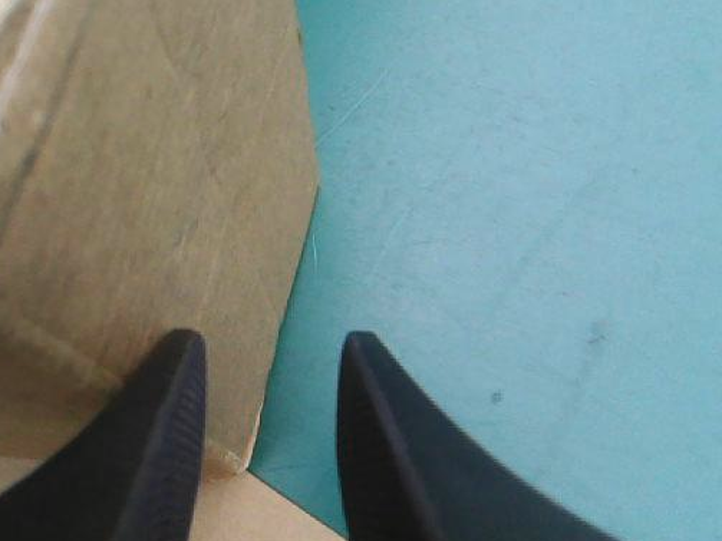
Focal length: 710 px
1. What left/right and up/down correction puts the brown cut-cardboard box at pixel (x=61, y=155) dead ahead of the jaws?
0.9 inches to the left, 2.0 inches up
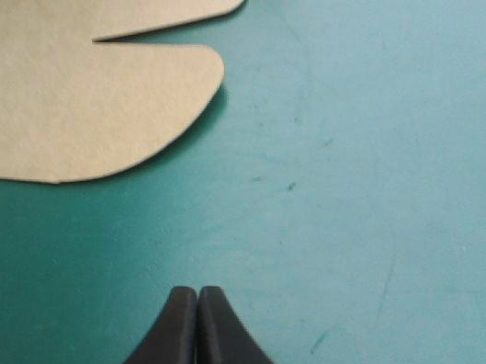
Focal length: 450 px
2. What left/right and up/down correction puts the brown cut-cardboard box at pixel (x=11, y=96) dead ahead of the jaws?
4.7 inches to the left, 1.2 inches up
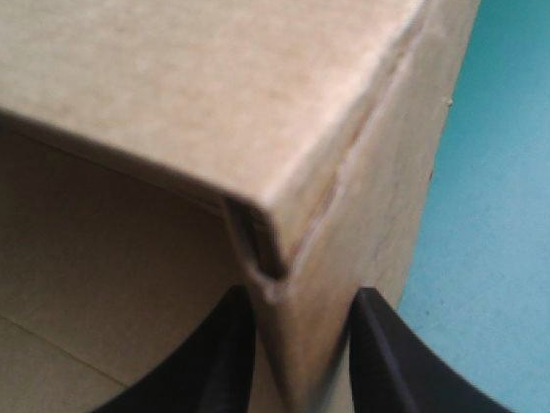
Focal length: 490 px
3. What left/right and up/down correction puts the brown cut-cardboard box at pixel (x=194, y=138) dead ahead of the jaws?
0.6 inches to the left, 2.2 inches up
